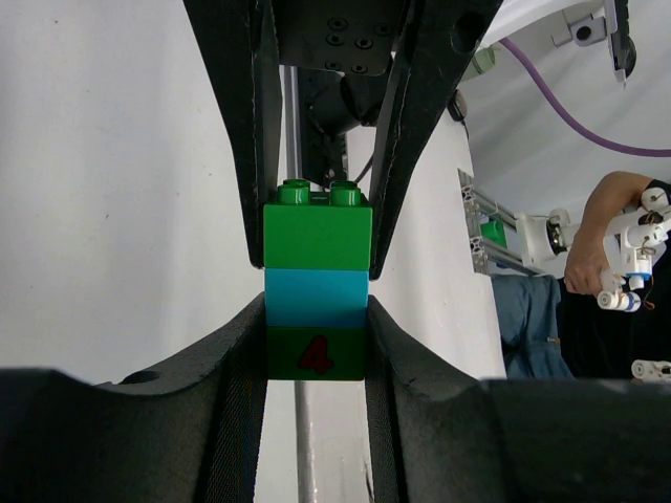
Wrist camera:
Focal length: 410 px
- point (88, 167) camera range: 0.319 m.
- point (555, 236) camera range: 1.043 m.
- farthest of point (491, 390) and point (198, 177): Point (198, 177).
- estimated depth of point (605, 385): 0.034 m.
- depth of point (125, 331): 0.312 m.
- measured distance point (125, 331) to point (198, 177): 0.159 m.
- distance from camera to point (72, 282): 0.293 m.
